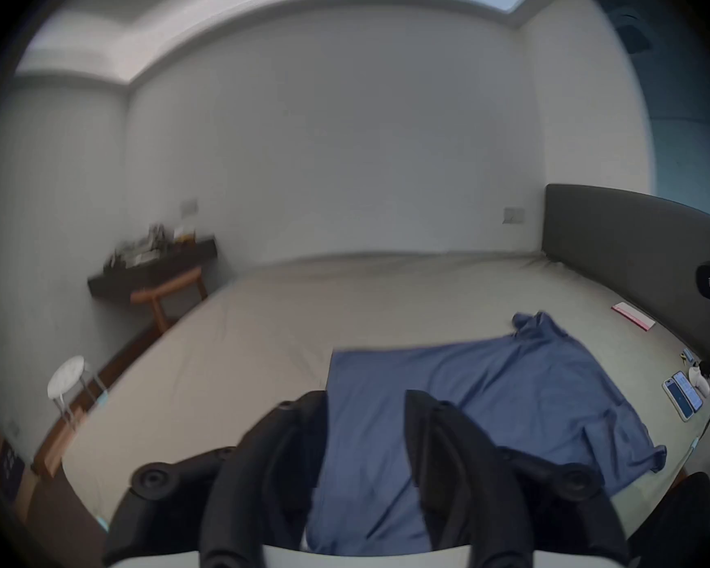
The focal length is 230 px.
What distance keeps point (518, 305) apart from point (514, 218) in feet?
2.978

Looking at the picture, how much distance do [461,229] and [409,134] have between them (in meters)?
0.654

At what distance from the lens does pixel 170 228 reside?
135.5 centimetres

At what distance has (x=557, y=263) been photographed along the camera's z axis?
3.478 feet

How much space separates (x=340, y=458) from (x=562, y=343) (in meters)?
0.609

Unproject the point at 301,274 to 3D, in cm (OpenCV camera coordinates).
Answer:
(-27.2, -4.8, 115.5)

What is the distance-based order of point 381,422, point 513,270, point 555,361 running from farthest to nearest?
1. point 513,270
2. point 555,361
3. point 381,422

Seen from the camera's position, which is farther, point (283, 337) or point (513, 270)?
point (513, 270)

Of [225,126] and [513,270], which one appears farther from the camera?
[225,126]

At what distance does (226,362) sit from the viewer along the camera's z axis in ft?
1.748

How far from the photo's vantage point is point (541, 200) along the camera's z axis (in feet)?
3.887

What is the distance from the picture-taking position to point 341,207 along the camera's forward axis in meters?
1.300

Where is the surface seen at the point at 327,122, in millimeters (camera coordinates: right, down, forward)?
(-167, -929, 1120)

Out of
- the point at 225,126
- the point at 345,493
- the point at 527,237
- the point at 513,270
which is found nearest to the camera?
the point at 345,493

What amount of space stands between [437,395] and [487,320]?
1.147ft

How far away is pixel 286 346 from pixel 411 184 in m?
1.105

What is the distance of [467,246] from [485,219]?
0.705ft

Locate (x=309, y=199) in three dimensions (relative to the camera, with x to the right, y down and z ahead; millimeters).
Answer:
(-271, -498, 1290)

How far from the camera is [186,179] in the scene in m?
1.232

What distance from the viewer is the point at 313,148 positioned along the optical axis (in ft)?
3.877

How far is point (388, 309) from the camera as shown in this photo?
0.748 metres

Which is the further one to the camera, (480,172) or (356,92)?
(480,172)

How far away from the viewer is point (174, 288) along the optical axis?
87.2cm
